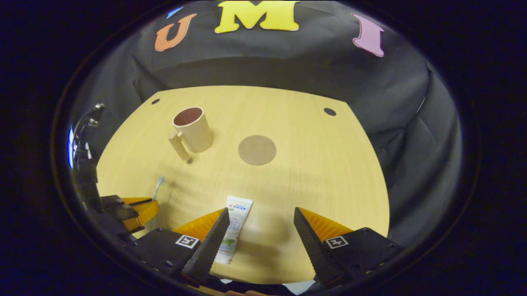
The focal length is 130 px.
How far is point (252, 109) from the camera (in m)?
0.427
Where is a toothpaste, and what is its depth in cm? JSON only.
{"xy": [239, 204], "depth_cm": 22.4}
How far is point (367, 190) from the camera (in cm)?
25.2
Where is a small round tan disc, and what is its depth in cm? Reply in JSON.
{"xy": [257, 148], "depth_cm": 32.3}
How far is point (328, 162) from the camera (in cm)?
30.6
